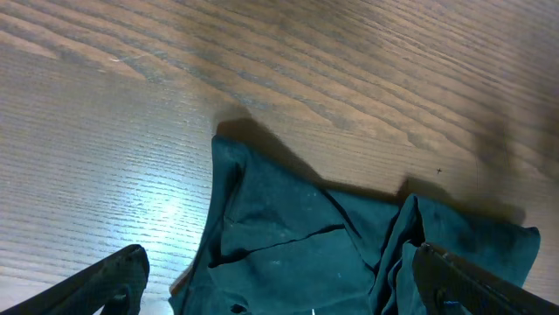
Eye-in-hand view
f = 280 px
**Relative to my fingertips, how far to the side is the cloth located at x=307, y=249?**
0.024 m right, approximately.

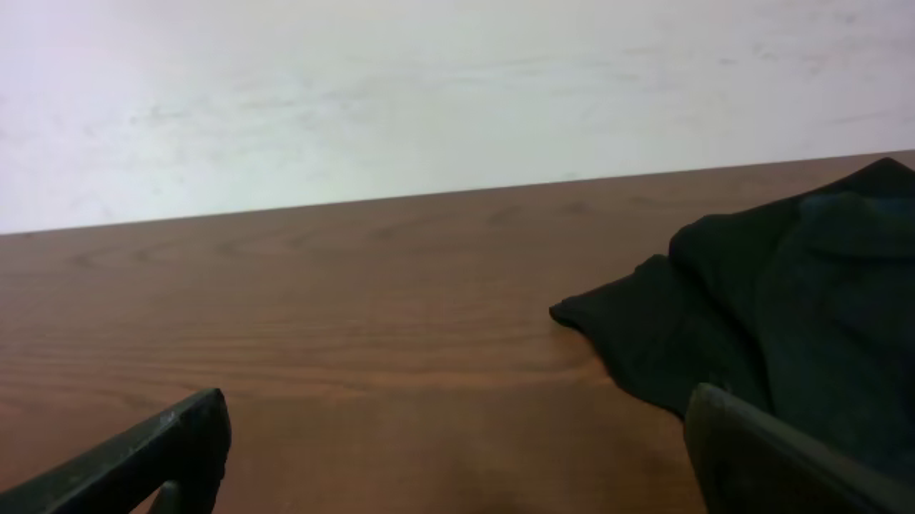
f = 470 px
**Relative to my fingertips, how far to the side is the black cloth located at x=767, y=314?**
0.205 m right, approximately.

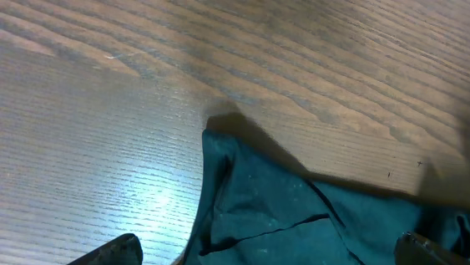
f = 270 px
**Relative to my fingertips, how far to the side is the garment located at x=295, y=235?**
0.026 m right, approximately.

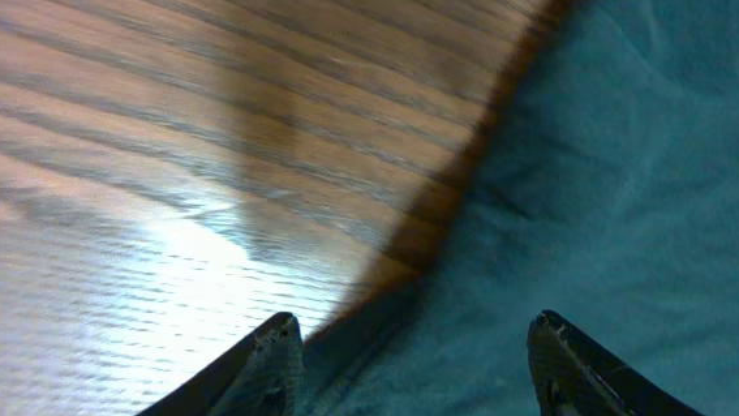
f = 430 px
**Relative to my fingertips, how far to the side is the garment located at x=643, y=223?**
0.097 m right, approximately.

